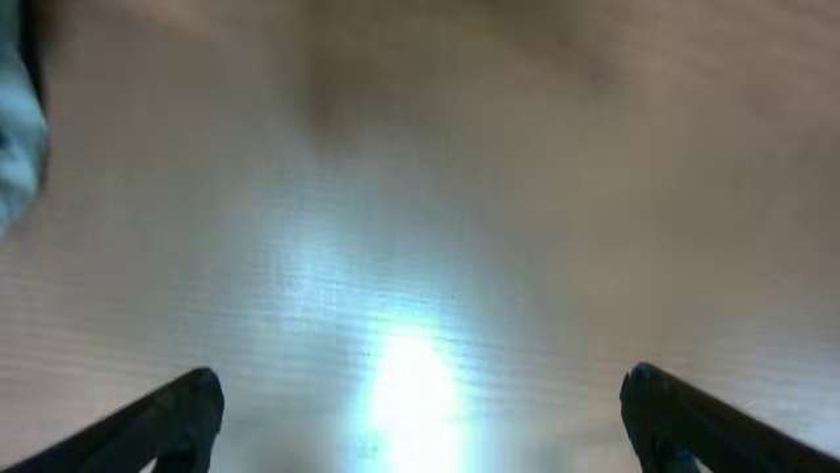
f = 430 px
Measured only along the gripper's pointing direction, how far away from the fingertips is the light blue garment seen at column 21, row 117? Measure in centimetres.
10.6 cm forward.

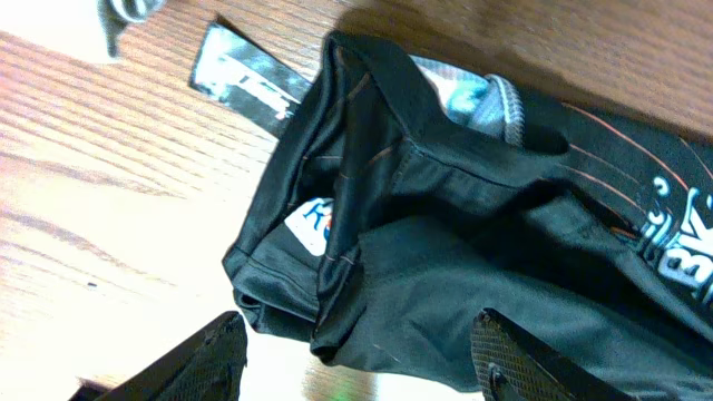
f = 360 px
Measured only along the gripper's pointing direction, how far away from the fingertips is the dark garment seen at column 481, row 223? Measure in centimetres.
5.4 cm forward.

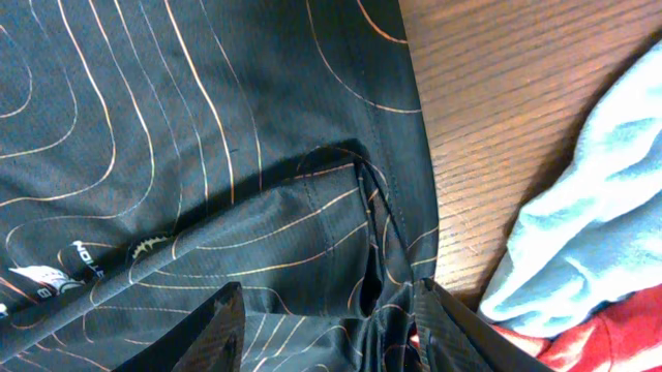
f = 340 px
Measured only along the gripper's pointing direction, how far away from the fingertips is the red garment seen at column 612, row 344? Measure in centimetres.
3.4 cm forward.

